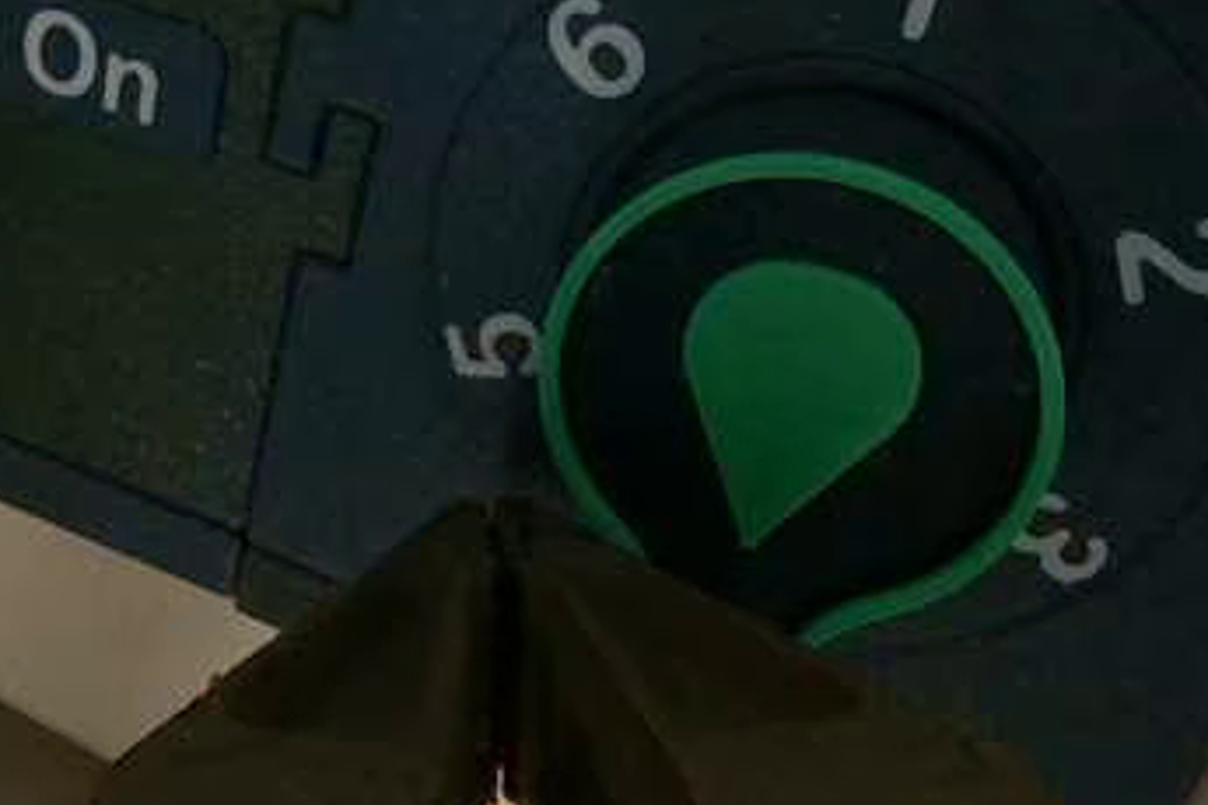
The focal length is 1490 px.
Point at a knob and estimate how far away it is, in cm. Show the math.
Location: (800, 393)
Edge pixels: (573, 263), (1043, 497)
Apparent size = sqrt((1043 - 573)**2 + (497 - 263)**2) = 525 px
Actual size ~ 4.0 cm
Depth = focal length * actual size / apparent size = 1490 * 4.0 / 525 = 11.4 cm
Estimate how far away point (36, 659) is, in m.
0.31
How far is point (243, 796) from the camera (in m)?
0.08
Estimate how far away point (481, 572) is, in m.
0.12
